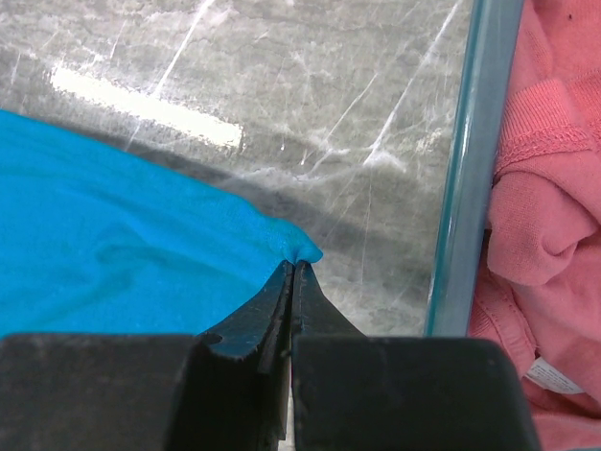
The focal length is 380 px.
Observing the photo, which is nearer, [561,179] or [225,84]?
[561,179]

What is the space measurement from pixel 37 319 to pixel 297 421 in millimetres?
260

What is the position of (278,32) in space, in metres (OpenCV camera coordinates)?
(-0.012, -0.103, 0.199)

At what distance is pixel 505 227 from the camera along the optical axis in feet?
0.40

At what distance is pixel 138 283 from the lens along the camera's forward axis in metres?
0.22

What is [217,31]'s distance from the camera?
0.660 ft

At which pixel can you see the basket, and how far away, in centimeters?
(479,139), 12.1 centimeters

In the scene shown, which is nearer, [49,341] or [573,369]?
[49,341]

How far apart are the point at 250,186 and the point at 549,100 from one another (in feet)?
0.47

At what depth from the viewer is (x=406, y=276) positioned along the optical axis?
21.4 centimetres

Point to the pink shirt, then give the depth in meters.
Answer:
(561, 187), 0.119 meters

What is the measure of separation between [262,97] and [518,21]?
0.13 meters

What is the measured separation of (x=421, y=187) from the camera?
206 mm

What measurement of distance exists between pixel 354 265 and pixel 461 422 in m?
0.19

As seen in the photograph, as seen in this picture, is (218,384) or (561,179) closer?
(218,384)

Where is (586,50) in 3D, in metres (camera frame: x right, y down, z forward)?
(0.105, -0.064, 0.135)

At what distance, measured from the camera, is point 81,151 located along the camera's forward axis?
21.2cm

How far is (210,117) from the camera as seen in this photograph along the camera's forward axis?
0.21 meters

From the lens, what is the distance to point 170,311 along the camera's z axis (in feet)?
0.74
